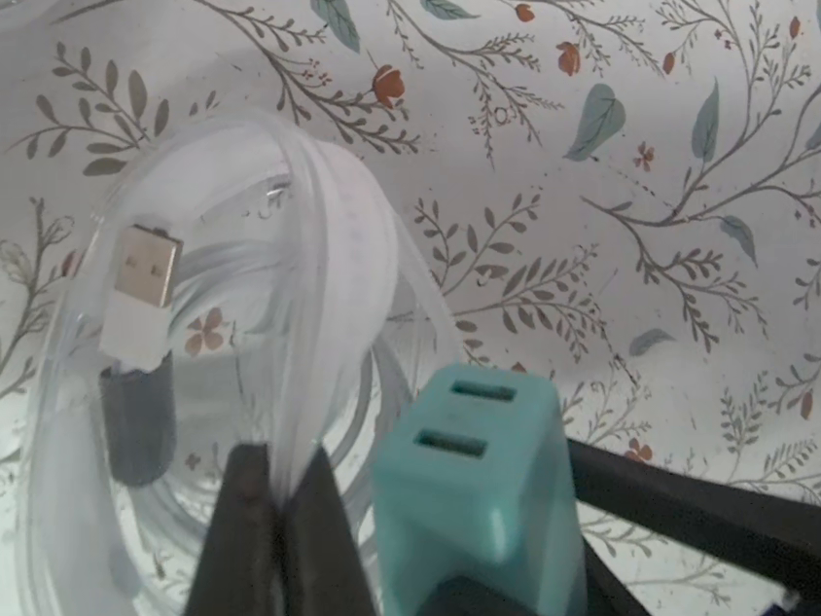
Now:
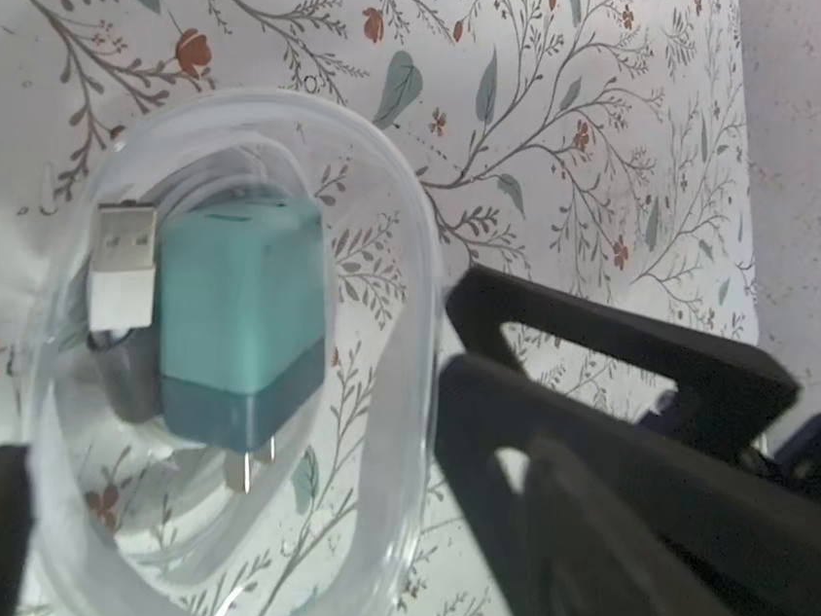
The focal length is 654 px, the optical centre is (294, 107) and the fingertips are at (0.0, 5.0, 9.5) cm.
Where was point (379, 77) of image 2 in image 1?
[575, 109]
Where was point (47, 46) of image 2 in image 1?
[267, 80]
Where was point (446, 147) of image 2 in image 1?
[654, 183]
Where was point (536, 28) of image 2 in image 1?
[771, 59]
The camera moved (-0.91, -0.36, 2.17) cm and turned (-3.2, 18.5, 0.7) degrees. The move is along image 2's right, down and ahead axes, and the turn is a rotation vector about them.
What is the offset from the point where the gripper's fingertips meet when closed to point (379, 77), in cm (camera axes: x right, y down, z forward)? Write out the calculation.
In image 1: (575, 109)
Lens distortion: small
Corrected for the turn = (575, 109) rotated by (3.2, -18.5, -0.7) degrees = (348, 71)
Parallax in x = 348 - 379 = -31 px
Pixels from centre = 348 - 294 = 54 px
Depth = (focal length * move right - pixels from centre * move ahead) / parallax = (654 * (-0.91) - 54 * 2.17) / (-31) = (-595.14 - 117.18) / (-31) = -712.32 / (-31) = 23.0 cm
Right of the camera = (x - centre x) * depth / focal length = (379 - 294) * 23.0 / 654 = 3.0 cm
Down from the camera = (y - centre y) * depth / focal length = (77 - 107) * 23.0 / 654 = -1.1 cm
From the fingertips = (right, down, depth) - fingertips = (3.0, -1.1, 23.0) - (0.0, 5.0, 9.5) = (3.0, -6.1, 13.5) cm
If I closed now, would that point be between the fingertips? no
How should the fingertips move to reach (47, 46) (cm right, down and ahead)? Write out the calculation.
In image 1: (267, 80)
Lens distortion: small
Corrected for the turn = (267, 80) rotated by (3.2, -18.5, -0.7) degrees = (43, 42)
Parallax in x = 43 - 47 = -4 px, too small to triangulate
Estimated depth ≈ 14.9 cm
Right of the camera = (x - centre x) * depth / focal length = (47 - 294) * 14.9 / 654 = -5.6 cm
Down from the camera = (y - centre y) * depth / focal length = (46 - 107) * 14.9 / 654 = -1.4 cm
From the fingertips = (right, down, depth) - fingertips = (-5.6, -1.4, 14.9) - (0.0, 5.0, 9.5) = (-5.6, -6.4, 5.4) cm
If I closed now, would that point be between the fingertips? no
